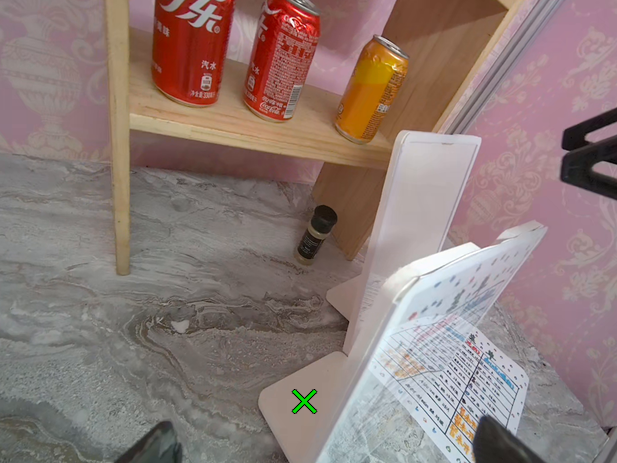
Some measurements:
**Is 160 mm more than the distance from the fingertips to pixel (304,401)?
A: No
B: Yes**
A

